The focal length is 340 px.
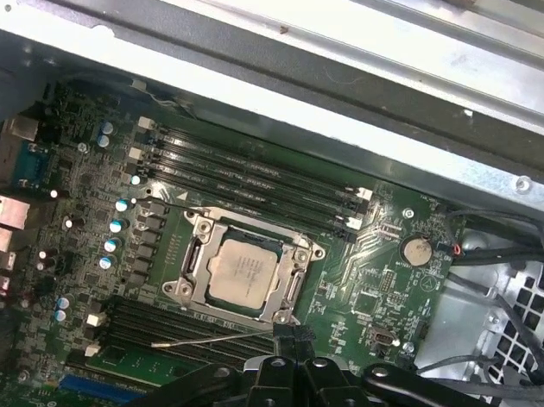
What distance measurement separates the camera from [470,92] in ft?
0.85

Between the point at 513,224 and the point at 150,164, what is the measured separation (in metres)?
0.27

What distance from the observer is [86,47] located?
85 millimetres

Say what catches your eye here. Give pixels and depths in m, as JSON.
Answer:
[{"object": "cpu", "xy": [244, 272], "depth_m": 0.237}]

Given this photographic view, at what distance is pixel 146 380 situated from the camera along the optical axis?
0.719 ft

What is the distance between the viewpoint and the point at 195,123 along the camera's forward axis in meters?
0.23

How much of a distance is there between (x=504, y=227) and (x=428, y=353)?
0.384 feet

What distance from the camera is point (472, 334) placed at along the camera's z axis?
271mm

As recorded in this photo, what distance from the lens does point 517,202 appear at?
0.09 meters

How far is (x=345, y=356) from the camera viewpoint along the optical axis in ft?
0.83

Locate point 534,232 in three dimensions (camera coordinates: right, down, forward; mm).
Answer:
(199, 22, 255)

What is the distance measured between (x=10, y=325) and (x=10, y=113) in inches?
6.11

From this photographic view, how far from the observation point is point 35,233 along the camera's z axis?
0.765 feet

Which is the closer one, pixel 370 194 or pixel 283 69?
pixel 283 69

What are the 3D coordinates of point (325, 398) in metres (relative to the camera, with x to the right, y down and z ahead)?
(0.015, 0.054, 0.092)

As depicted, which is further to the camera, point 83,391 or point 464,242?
point 464,242

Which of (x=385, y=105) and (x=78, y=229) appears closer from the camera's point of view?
(x=385, y=105)

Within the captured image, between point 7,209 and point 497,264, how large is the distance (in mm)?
352
